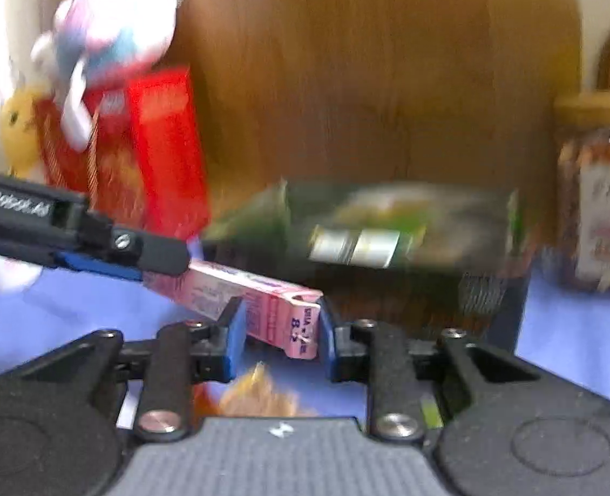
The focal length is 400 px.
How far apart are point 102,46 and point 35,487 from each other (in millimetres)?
387

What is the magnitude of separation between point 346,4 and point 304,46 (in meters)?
0.063

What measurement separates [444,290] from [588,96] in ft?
0.722

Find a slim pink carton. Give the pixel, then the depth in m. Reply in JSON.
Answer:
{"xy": [257, 303], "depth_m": 0.152}

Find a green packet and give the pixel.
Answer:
(375, 225)

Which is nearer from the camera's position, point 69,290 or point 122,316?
point 122,316

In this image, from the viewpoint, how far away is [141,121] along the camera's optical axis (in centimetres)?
36.1

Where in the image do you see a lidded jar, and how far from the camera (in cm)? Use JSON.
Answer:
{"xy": [608, 187], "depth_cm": 23.7}

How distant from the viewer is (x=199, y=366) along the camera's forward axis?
0.303 feet

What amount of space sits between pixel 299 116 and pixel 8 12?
2.098 feet

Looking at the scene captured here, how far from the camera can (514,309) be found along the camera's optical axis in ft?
0.622

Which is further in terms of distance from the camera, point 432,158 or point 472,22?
point 432,158

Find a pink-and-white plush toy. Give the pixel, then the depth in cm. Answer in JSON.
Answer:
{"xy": [116, 20], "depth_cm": 31.1}

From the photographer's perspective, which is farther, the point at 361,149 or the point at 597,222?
the point at 361,149

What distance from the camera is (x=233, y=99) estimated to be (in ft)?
1.431

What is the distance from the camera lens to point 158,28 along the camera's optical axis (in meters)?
0.352

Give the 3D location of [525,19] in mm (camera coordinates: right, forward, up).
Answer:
(199, 274, 193)

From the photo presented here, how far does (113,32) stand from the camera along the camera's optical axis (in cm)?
31.1

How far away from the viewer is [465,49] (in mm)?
313

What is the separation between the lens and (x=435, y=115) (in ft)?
1.179

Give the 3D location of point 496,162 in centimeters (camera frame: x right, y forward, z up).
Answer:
(18.8, 35.7, 7.9)
